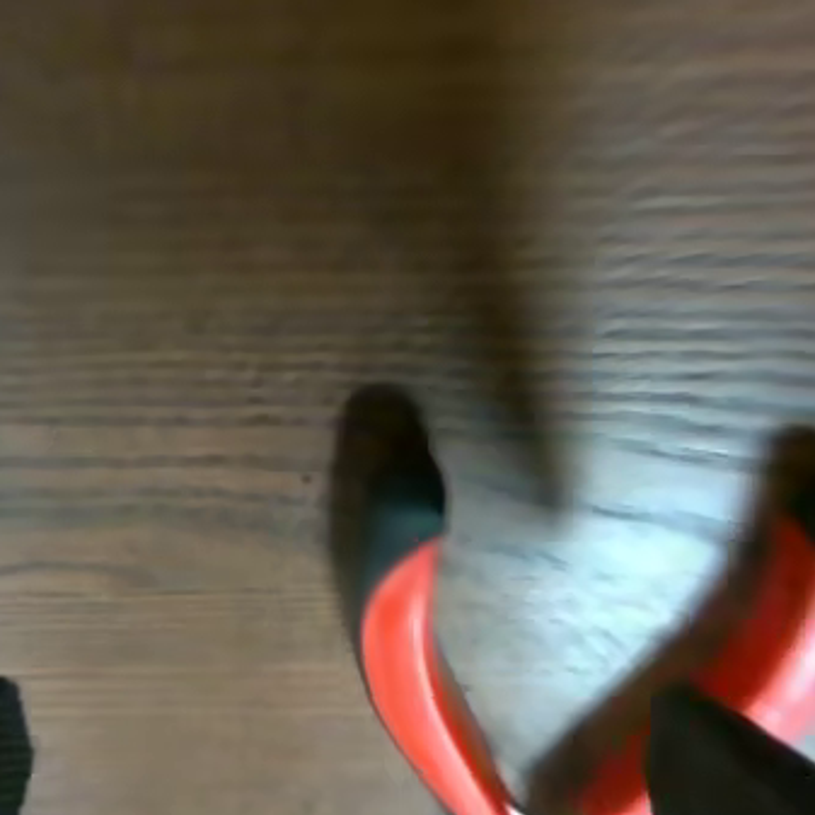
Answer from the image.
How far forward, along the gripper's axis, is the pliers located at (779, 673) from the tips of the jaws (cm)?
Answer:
1.3 centimetres
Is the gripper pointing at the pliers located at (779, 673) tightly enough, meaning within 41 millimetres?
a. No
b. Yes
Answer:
a. No
